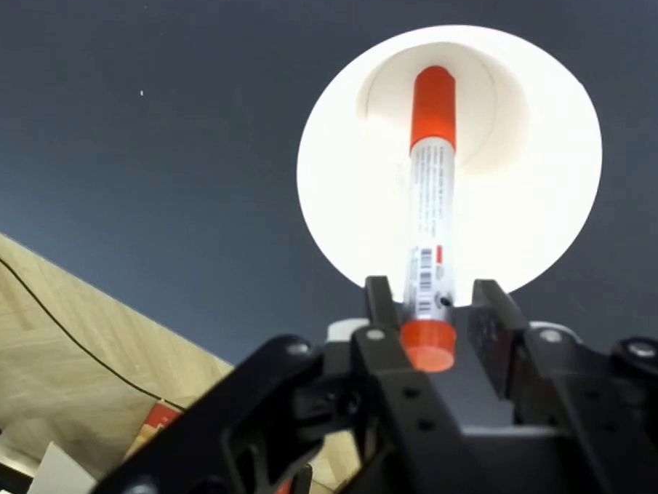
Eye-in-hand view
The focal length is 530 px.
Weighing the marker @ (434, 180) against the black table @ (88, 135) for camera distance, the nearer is the marker.
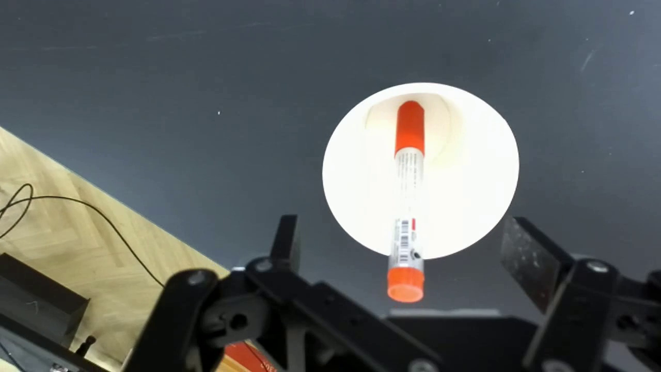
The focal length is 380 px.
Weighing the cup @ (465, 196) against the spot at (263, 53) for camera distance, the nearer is the cup @ (465, 196).
